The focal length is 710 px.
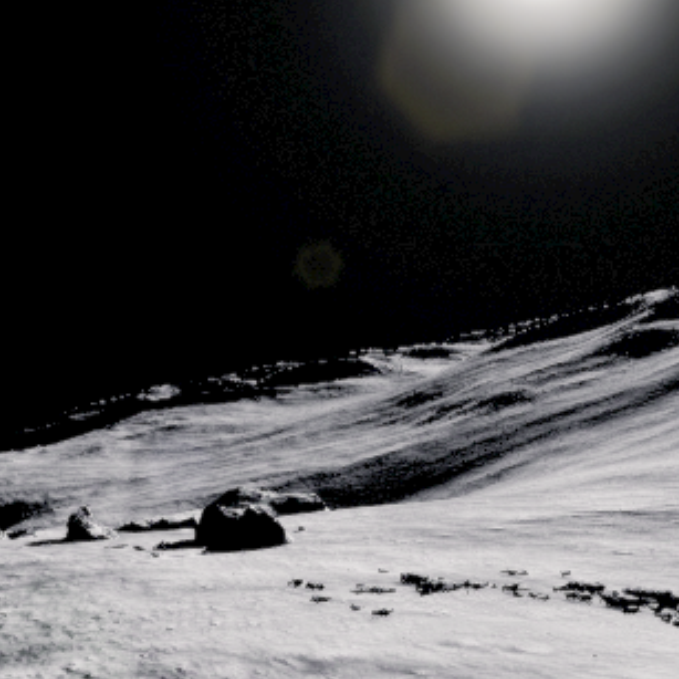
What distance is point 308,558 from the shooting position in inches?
1442

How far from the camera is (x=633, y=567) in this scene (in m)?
34.2

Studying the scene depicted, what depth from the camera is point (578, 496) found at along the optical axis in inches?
2354

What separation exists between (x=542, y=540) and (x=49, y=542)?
3308 cm

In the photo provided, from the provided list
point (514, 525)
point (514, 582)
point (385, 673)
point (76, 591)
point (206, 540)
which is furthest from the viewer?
point (514, 525)

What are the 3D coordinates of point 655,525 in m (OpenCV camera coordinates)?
(18.60, 11.45, 44.87)

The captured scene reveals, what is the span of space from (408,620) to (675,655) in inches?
277

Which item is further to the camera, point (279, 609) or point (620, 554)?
point (620, 554)

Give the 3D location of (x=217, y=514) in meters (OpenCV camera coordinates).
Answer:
(-8.23, 11.71, 45.46)

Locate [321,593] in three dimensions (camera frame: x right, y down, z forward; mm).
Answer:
(-826, 9603, 26174)

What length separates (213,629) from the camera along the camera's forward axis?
67.2 feet

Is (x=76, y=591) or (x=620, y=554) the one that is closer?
(x=76, y=591)

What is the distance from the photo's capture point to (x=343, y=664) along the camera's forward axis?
16.8 metres

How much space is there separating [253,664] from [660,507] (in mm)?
41313

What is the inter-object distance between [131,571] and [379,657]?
1798 centimetres

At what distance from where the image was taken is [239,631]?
793 inches

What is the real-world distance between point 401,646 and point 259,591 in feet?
31.6

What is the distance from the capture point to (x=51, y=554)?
3993 cm

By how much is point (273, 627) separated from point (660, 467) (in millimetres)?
62638

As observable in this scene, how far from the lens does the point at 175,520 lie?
5859 cm

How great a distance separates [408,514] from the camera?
190ft

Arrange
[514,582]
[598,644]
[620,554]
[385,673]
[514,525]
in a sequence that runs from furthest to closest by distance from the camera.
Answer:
[514,525] → [620,554] → [514,582] → [598,644] → [385,673]

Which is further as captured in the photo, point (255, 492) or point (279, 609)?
point (255, 492)
